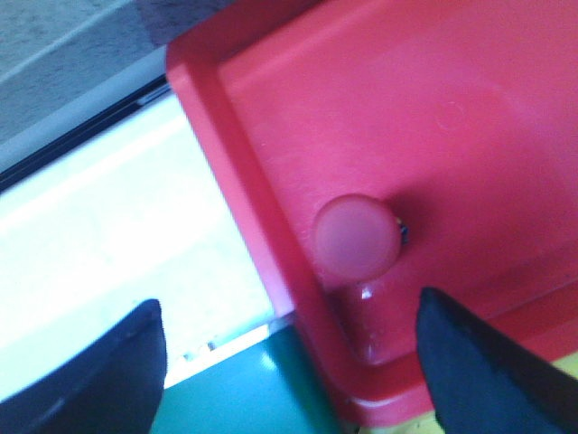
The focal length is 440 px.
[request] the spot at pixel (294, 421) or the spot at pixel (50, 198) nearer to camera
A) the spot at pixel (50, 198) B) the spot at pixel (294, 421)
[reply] B
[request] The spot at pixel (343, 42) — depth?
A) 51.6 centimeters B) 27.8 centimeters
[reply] B
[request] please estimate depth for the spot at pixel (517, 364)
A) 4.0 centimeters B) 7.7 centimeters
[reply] B
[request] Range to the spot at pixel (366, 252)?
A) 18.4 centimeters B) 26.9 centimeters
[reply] A
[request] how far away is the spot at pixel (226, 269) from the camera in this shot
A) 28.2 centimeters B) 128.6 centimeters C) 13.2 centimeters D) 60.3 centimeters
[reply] A
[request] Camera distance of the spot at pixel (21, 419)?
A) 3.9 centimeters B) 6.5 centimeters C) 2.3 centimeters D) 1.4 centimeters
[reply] B
